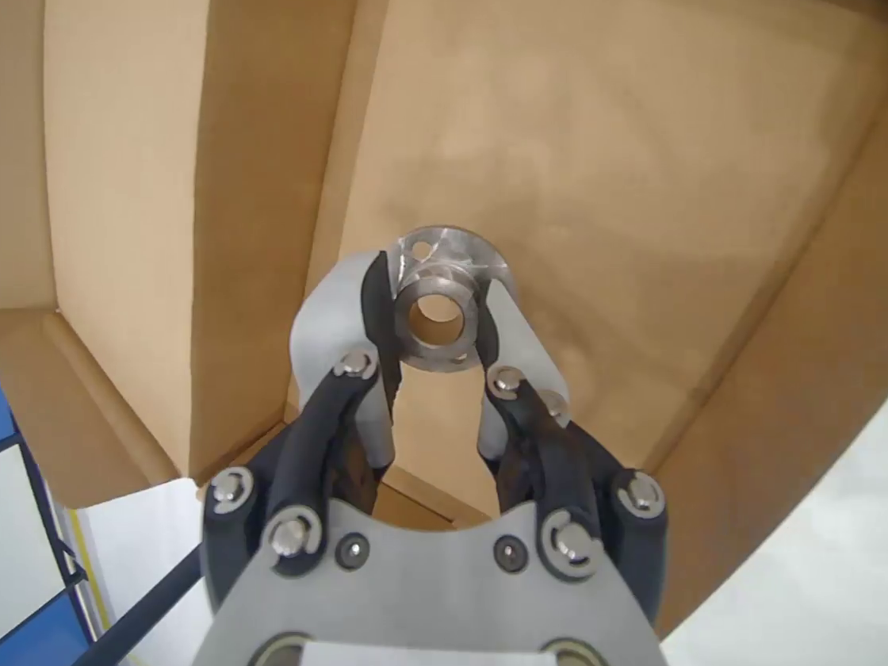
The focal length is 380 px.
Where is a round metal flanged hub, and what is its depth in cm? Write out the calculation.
Location: (445, 264)
Edge pixels: (446, 225), (461, 369)
Size in the image = √((461 - 446)² + (369 - 225)²) = 145 px
Actual size ≈ 5.2 cm
Distance = focal length × actual size / size in the image = 380 × 5.2 / 145 = 13.6 cm
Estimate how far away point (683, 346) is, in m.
0.147
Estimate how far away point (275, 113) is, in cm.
13.9
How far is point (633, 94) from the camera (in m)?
0.131
